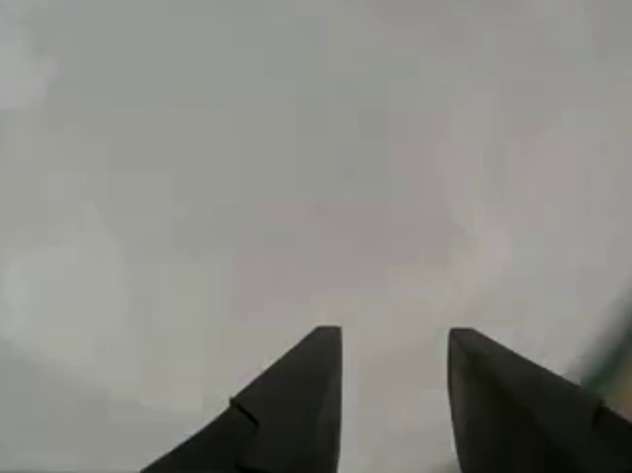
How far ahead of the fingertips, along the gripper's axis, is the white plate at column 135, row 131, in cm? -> Estimated 8.0 centimetres.
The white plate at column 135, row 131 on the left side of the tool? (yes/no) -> yes
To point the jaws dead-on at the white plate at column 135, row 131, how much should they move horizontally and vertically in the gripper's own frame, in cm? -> The gripper should go 6.6 centimetres left and 2.6 centimetres up.
